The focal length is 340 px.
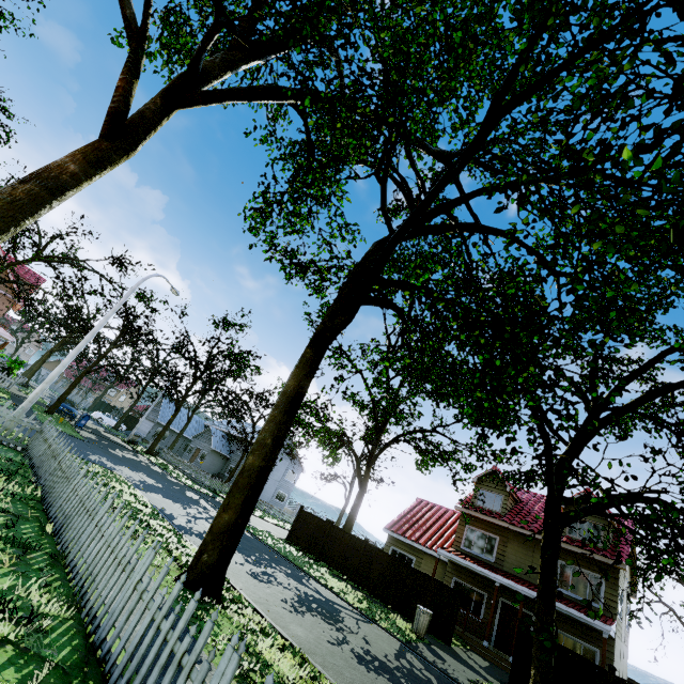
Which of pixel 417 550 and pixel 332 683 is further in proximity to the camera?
pixel 417 550

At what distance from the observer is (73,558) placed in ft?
17.0

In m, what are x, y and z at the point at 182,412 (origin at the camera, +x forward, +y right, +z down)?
(53.06, -24.79, 10.86)

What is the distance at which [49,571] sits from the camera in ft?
15.3

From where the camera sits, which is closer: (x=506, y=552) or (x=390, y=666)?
(x=390, y=666)

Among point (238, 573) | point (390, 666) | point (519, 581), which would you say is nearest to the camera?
point (390, 666)

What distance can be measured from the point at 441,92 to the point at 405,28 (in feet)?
15.4

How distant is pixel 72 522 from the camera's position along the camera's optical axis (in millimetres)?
5906

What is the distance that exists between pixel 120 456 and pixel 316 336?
19.9 m

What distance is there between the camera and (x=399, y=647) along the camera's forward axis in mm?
11086

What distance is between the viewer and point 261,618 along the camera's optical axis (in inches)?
290

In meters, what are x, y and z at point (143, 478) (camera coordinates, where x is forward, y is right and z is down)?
(18.44, -10.69, 7.35)

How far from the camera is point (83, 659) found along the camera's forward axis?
11.7 feet

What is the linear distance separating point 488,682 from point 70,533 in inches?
570

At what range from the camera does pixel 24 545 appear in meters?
5.04

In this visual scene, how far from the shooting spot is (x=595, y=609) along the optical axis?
642 inches

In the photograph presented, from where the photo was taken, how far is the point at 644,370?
38.8 ft

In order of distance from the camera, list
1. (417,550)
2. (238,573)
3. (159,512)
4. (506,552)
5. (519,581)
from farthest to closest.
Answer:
(417,550), (506,552), (519,581), (159,512), (238,573)

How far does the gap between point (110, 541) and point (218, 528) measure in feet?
9.73

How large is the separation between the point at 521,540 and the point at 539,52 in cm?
2510

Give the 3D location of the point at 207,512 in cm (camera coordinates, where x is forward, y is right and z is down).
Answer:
(1809, -710, 902)

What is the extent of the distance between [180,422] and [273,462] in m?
49.2

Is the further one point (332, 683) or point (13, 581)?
point (332, 683)
